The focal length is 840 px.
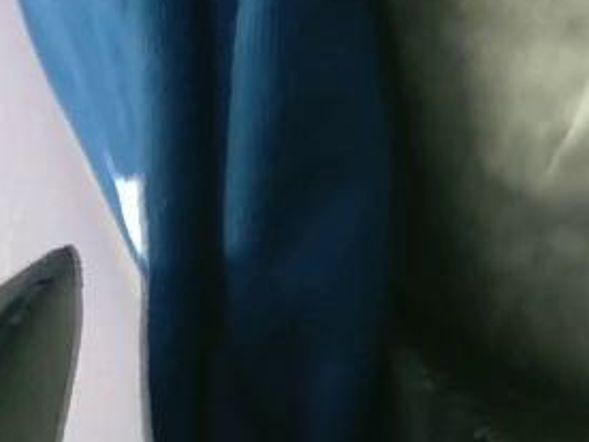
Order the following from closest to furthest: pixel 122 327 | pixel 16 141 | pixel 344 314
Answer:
1. pixel 344 314
2. pixel 16 141
3. pixel 122 327

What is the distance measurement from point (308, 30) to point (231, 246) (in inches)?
1.03

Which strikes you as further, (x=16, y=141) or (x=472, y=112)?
(x=16, y=141)

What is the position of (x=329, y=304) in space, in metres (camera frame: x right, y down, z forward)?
(0.004, 0.010, 0.100)

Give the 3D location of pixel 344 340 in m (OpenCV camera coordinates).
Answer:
(0.006, 0.014, 0.102)

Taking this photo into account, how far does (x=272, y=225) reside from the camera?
96mm

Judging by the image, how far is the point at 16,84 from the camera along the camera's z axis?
0.71 m

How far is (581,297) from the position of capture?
0.295 feet

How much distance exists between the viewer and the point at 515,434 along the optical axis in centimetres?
7.4

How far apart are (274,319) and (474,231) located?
2.7cm

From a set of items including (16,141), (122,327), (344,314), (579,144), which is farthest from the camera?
(122,327)

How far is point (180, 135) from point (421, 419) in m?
0.04

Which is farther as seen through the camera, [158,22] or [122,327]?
[122,327]

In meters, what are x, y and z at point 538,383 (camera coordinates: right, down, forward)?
(0.030, 0.020, 0.106)

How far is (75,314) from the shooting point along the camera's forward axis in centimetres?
14.3

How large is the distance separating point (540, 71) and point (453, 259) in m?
0.04

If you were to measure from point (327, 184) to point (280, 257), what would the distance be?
0.01m

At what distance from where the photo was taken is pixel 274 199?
3.71 inches

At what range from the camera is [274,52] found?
8.9 cm

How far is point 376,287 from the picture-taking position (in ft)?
0.34

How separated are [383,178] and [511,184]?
0.58 inches

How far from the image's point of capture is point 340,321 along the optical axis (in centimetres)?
10.1

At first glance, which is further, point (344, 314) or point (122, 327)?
point (122, 327)
